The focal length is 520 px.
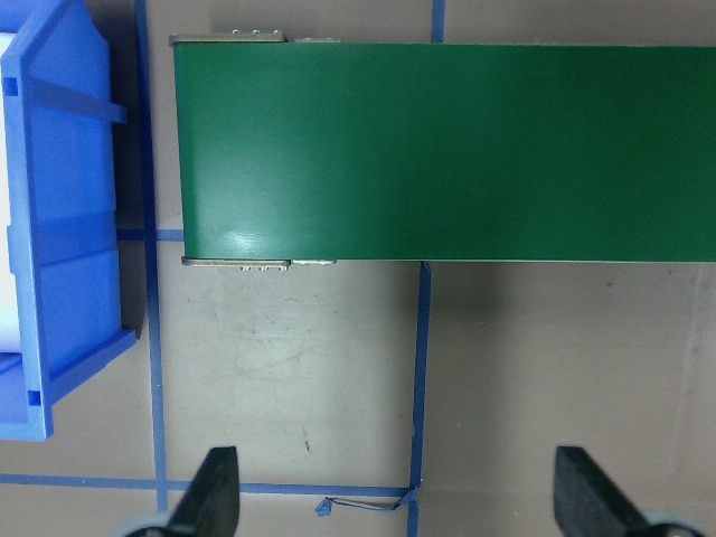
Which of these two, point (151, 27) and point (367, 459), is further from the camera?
point (367, 459)

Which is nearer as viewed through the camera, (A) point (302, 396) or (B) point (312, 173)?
(B) point (312, 173)

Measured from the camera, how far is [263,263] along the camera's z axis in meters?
0.383

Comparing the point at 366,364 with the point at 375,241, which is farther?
the point at 366,364

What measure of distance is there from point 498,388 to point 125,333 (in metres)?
0.332

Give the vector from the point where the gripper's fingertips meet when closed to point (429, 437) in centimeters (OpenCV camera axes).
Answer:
(4.9, 9.9, 31.7)

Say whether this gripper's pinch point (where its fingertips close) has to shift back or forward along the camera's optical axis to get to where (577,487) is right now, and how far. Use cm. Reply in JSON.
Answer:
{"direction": "back", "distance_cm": 3.0}

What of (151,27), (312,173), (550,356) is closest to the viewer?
(312,173)

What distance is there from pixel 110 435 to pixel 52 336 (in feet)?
0.569

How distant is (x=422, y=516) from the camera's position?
0.491 m

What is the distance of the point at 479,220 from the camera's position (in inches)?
14.82

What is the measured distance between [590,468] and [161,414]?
43.1cm

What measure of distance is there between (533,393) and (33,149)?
1.415 ft

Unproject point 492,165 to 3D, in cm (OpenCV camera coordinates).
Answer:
(9.3, -7.4, 37.1)

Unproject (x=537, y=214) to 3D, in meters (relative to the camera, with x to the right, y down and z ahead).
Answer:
(0.127, -0.039, 0.375)

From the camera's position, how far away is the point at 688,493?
485 millimetres

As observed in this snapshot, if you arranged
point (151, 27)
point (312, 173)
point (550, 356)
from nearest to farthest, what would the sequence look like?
point (312, 173) < point (151, 27) < point (550, 356)

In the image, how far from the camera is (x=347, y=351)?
0.465 m

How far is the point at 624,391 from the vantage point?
46.9 cm

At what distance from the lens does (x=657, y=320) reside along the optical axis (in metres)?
0.458

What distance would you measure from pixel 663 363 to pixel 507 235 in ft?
0.709

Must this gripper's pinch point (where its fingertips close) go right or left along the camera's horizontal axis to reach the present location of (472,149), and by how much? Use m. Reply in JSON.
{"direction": "right", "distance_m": 0.066}

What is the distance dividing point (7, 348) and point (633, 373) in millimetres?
555

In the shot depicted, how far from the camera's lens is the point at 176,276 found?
455 mm

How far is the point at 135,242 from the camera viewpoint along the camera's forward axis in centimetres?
45.0

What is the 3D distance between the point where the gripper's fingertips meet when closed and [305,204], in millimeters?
245

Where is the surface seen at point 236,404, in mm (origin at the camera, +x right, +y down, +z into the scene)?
(-116, 125, 474)
